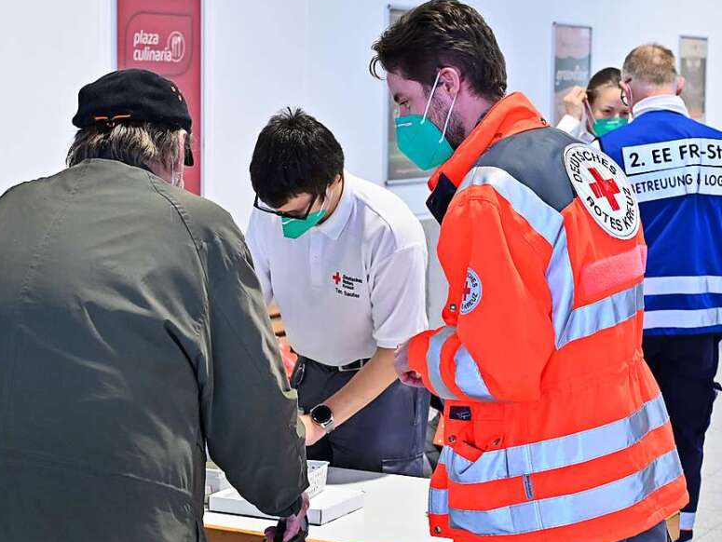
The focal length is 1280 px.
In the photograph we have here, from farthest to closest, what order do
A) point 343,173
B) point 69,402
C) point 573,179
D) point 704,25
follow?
point 704,25
point 343,173
point 573,179
point 69,402

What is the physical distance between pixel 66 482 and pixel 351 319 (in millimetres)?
1556

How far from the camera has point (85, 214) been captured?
1893 mm

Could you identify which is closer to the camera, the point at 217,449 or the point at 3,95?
the point at 217,449

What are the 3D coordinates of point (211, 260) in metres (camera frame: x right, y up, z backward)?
(-0.22, 0.02, -1.92)

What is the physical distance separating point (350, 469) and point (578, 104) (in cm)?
462

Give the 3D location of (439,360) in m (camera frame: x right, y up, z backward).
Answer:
(0.13, -0.15, -2.21)

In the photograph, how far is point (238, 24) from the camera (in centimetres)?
608

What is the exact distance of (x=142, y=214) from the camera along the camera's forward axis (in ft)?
6.24

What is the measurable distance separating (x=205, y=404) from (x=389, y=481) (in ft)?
4.16

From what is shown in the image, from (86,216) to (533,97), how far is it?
7.14 metres

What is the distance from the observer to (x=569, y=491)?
2.17 metres

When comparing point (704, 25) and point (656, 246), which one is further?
point (704, 25)

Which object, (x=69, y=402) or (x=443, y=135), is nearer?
(x=69, y=402)

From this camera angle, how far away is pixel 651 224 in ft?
14.3

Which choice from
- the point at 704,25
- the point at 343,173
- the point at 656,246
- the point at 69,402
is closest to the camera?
the point at 69,402

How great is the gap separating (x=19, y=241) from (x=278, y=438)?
51 cm

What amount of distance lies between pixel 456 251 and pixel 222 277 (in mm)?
431

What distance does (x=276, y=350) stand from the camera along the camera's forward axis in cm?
204

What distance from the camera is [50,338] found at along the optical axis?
1.82 meters

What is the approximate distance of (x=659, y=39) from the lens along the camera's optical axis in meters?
10.9

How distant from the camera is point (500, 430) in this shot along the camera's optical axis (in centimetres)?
219

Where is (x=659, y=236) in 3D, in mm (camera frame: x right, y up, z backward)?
(1000, 118, -4326)
